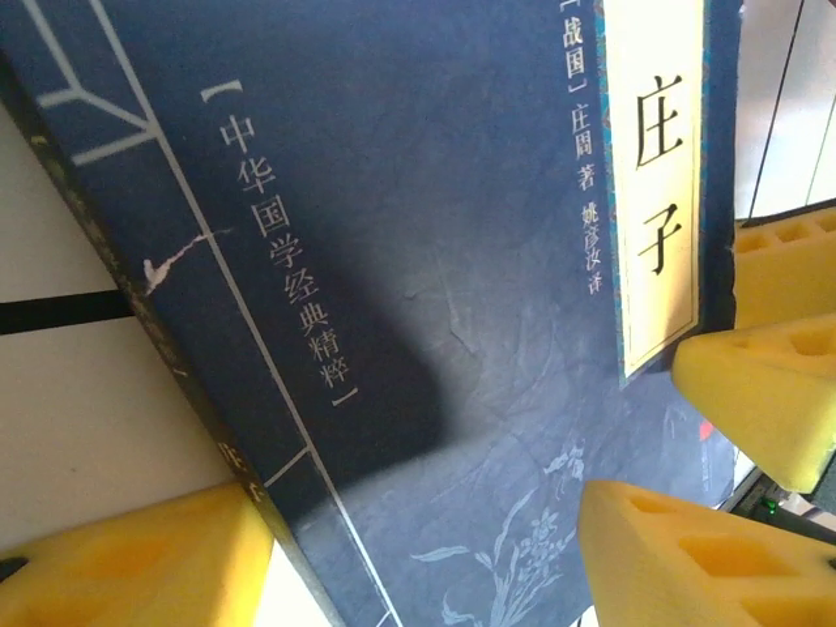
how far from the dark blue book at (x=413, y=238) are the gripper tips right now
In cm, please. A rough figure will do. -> About 5 centimeters.
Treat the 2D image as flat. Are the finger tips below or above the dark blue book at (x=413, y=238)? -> Below.
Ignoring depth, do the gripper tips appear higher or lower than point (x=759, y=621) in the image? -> Higher.
